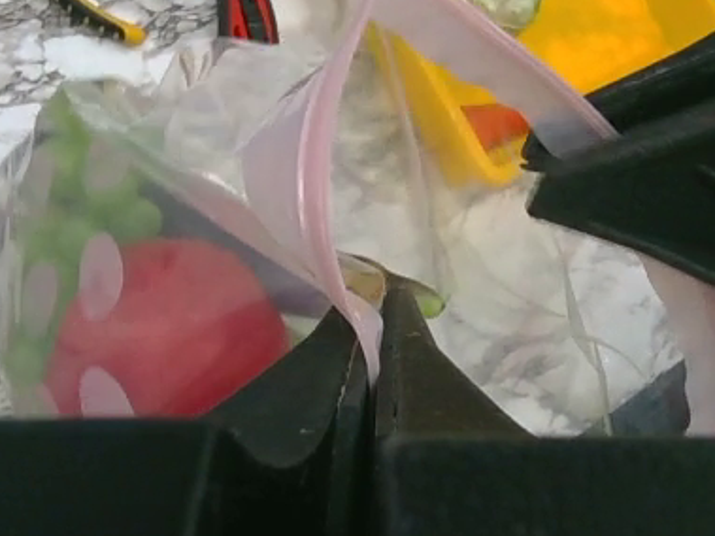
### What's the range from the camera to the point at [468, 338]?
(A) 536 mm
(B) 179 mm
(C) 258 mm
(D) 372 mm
(A) 536 mm

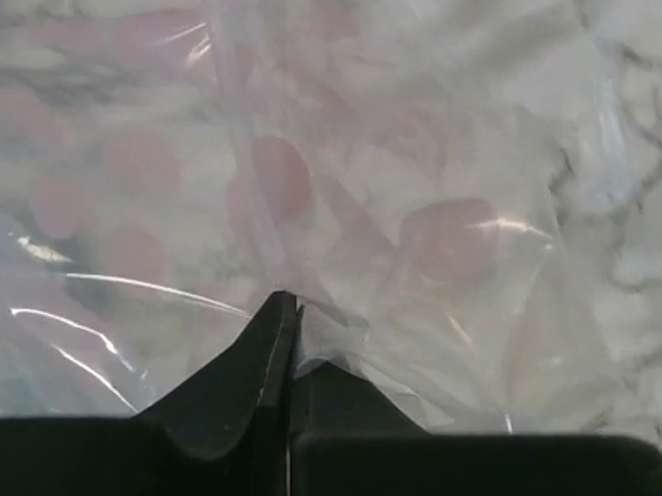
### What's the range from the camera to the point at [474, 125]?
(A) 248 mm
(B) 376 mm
(A) 248 mm

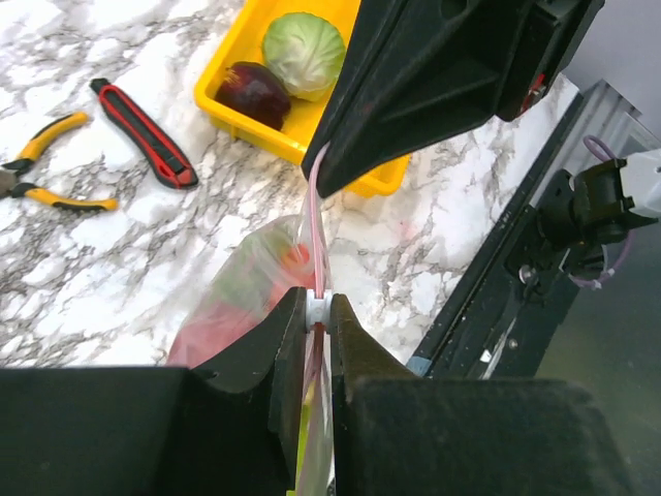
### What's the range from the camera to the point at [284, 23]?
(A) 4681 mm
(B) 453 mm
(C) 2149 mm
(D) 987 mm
(B) 453 mm

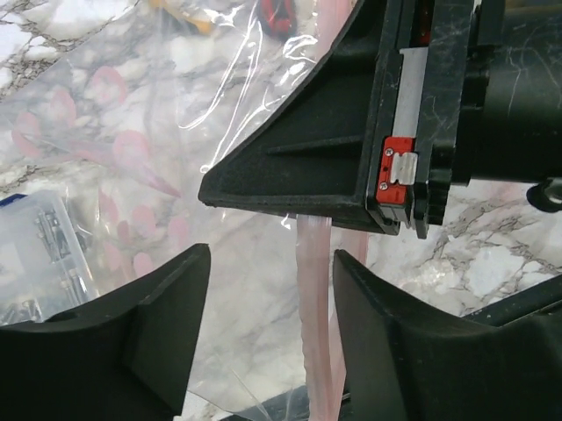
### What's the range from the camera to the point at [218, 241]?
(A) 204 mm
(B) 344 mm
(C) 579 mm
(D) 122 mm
(B) 344 mm

